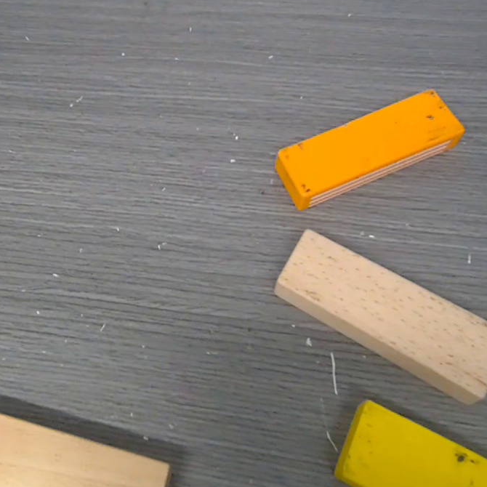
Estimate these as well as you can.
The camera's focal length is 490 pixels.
longest dimension the orange block near <411, 130>
[inches] Just the number.
=> 3.5
Could you tell me the width of the orange block near <411, 130>? [inches] Just the number.
=> 1.2
Need the closer of the tan plank near <58, 475> and the orange block near <411, 130> to the camera.
=> tan plank
Next, the distance between the orange block near <411, 130> and the tan plank near <58, 475>. [inches] Just the number.
=> 8.6
